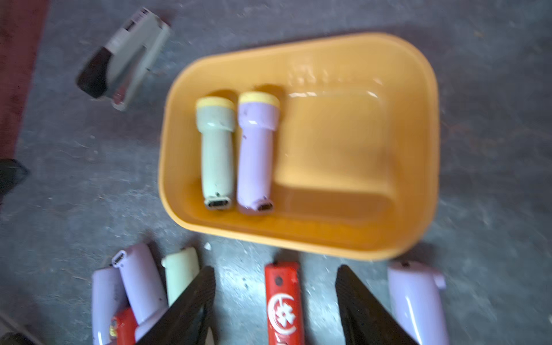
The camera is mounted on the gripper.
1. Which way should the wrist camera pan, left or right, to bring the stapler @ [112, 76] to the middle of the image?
left
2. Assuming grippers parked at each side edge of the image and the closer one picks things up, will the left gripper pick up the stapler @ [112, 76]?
yes
